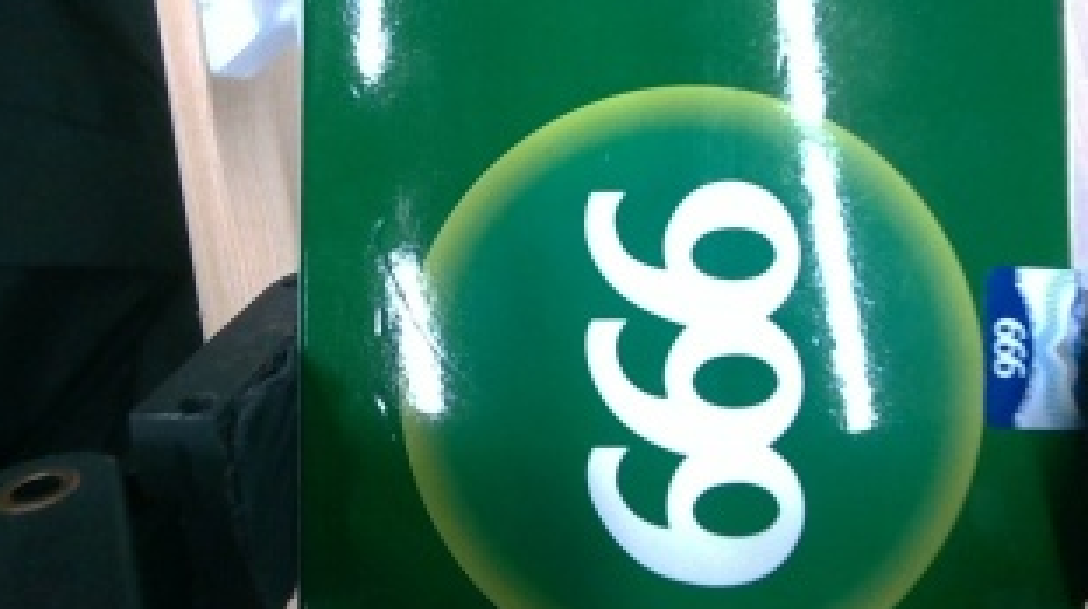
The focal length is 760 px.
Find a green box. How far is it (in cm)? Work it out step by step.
Position in the image: (687, 141)
Edge pixels: (306, 299), (981, 299)
Size in the image = 981 − 306 = 675 px
Actual size ≈ 6.3 cm
Depth = focal length × actual size / size in the image = 760 × 6.3 / 675 = 7.1 cm
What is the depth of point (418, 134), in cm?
7.1
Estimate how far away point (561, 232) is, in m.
0.07
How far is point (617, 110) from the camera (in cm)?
7.1
